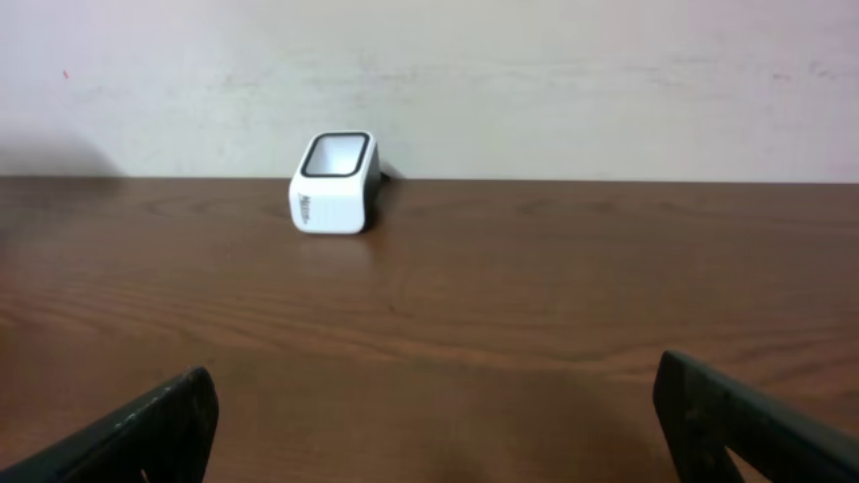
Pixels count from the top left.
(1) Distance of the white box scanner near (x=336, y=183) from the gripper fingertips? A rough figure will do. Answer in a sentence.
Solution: The gap between the jaw tips and the white box scanner near (x=336, y=183) is about 40 centimetres.
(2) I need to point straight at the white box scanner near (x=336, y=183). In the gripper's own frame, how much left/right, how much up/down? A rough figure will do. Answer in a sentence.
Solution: The sideways and vertical offset from the gripper's axis to the white box scanner near (x=336, y=183) is 10 centimetres left and 7 centimetres down.
